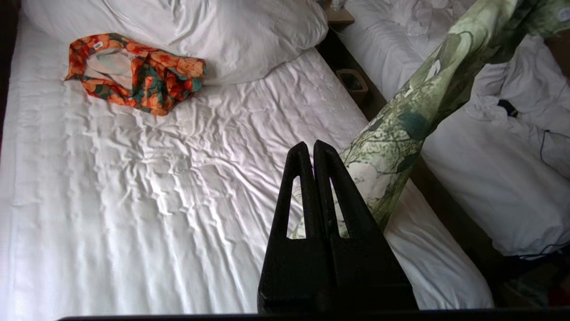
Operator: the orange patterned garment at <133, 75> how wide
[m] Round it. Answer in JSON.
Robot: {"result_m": 0.21}
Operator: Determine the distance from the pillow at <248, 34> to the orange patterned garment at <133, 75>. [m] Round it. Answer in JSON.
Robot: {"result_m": 0.42}
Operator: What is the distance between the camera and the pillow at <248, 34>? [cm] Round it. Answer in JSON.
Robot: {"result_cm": 104}
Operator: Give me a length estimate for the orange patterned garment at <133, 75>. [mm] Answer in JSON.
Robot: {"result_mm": 429}
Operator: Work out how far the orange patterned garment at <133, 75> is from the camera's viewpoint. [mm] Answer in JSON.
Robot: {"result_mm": 886}
